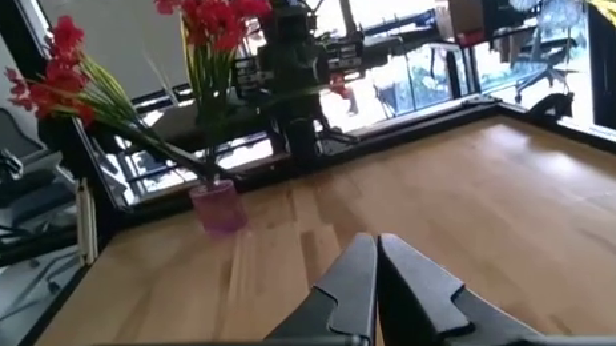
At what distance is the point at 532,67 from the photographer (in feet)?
11.427

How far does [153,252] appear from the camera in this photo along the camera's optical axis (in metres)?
0.653

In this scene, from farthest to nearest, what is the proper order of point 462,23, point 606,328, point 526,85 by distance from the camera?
1. point 526,85
2. point 462,23
3. point 606,328

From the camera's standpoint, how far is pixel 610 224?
392mm

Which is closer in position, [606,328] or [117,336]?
[606,328]

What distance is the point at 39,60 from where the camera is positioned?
0.686 m

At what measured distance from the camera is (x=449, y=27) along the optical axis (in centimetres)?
239.8

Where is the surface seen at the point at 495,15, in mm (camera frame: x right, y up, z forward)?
(1018, 854, 2263)

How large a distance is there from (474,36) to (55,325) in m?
2.363

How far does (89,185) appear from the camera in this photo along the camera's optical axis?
0.750m

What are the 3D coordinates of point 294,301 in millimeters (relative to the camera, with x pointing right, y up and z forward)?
(-12, -128, 434)

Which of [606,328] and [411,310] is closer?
[411,310]

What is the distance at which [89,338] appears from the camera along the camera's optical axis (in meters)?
0.481

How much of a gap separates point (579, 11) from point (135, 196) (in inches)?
32.61

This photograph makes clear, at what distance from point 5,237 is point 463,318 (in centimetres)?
96.1

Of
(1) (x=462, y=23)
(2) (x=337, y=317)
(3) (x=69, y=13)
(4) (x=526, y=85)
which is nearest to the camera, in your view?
(2) (x=337, y=317)

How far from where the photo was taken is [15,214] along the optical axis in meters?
2.448

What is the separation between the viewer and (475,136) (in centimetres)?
72.0

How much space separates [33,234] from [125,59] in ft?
8.613

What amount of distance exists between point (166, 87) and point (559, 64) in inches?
122.20

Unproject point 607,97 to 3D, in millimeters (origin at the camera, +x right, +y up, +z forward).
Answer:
(1669, 420, 2269)

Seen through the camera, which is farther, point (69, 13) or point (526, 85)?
point (526, 85)

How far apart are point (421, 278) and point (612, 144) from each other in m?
0.581
